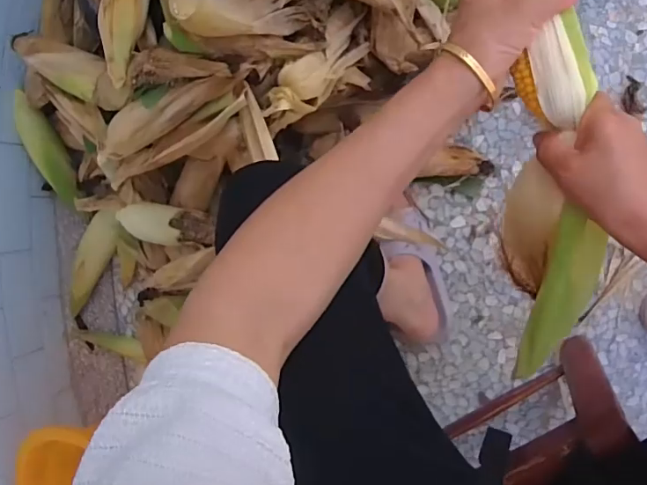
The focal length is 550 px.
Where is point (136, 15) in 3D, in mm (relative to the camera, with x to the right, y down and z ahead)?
(-251, -256, 607)

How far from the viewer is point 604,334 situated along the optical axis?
75.2cm

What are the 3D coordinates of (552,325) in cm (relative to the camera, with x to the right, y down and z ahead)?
(17.7, 6.9, 40.0)

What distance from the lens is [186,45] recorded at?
1.958 feet

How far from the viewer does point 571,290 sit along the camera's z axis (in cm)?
39.1

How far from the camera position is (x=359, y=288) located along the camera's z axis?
0.450 meters

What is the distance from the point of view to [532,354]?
414mm

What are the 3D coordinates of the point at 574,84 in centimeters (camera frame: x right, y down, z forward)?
(17.0, -10.9, 33.4)

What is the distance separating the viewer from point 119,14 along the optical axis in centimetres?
59.6

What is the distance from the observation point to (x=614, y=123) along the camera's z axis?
0.327m

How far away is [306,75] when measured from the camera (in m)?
0.664

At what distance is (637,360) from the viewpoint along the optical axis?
0.740 m
